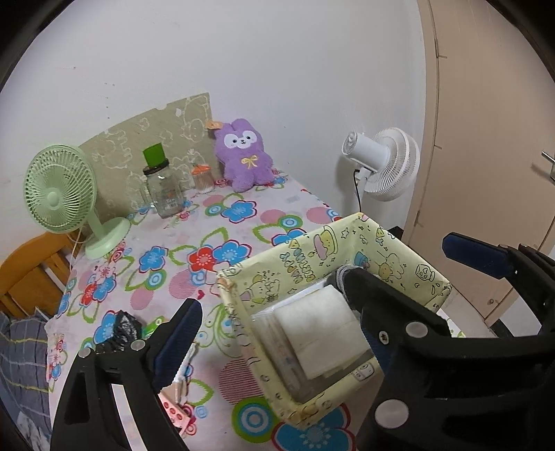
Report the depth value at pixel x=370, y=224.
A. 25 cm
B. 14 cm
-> A.
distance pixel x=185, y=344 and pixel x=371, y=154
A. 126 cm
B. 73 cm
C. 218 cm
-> B.
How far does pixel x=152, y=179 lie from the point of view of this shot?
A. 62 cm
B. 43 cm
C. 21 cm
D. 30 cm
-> B.
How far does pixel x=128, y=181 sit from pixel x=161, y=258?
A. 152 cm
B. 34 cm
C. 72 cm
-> B.
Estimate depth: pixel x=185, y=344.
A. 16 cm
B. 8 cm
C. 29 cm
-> B.
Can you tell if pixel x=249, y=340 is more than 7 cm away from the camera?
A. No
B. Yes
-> B.
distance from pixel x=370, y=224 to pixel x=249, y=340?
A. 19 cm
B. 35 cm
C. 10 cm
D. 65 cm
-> A.
